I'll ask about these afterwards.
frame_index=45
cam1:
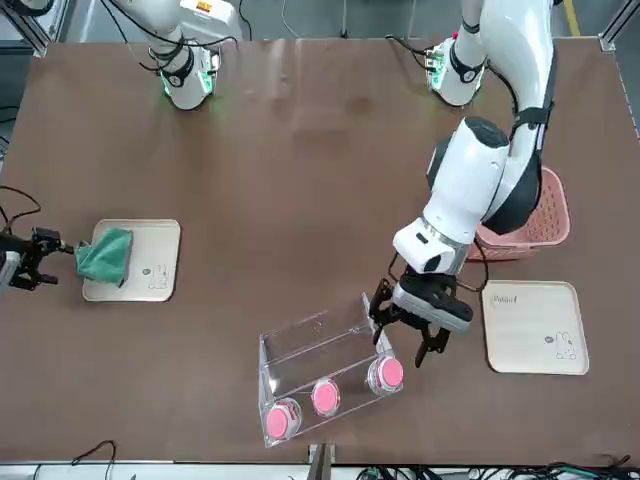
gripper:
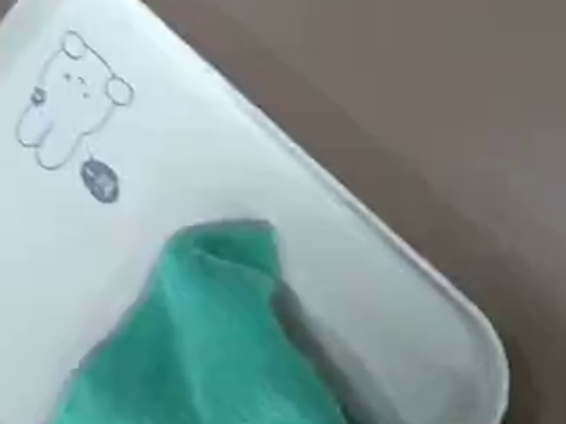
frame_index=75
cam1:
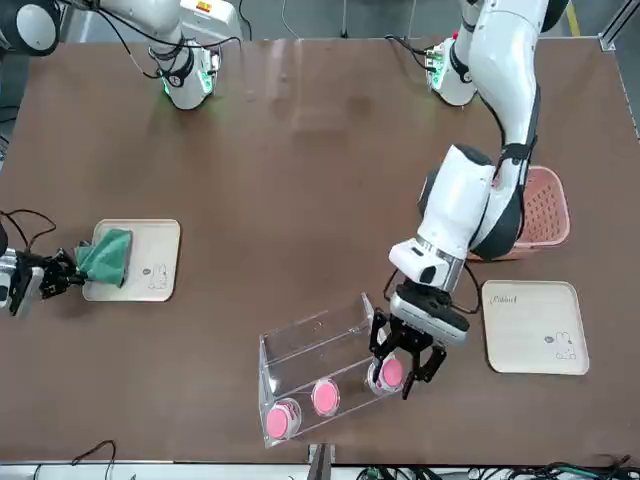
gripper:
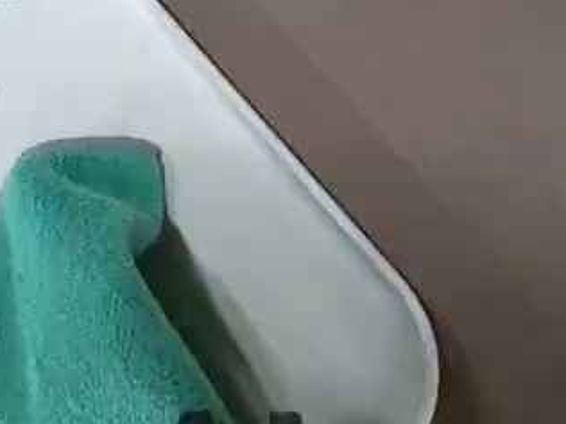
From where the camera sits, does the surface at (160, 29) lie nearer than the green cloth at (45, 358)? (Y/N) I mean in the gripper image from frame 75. N
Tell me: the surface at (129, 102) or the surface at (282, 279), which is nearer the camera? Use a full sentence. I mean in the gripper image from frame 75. Between the surface at (282, 279) and the surface at (129, 102), the nearer to the camera turns out to be the surface at (282, 279).
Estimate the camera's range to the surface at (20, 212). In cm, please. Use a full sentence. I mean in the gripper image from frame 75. As far as I can tell, the surface at (20, 212) is 19.7 cm from the camera.
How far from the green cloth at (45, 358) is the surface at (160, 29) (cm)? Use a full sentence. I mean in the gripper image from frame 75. distance from the surface at (160, 29) to the green cloth at (45, 358) is roughly 11.2 cm
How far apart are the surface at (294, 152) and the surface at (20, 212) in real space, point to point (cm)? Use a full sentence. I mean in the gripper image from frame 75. Going straight from the surface at (294, 152) to the surface at (20, 212) covers 8.0 cm.
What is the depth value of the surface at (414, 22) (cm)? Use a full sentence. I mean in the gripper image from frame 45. The surface at (414, 22) appears at a camera distance of 28.0 cm.
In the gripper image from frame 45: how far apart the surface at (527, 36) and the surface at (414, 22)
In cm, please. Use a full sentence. A string stretched from the surface at (527, 36) to the surface at (414, 22) would measure 4.5 cm.
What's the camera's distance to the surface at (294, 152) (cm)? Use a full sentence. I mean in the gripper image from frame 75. The surface at (294, 152) lies at roughly 20.4 cm from the camera.
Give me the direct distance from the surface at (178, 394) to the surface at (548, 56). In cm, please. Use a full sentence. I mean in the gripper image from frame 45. As the crow flies, the surface at (178, 394) to the surface at (548, 56) is 18.7 cm.
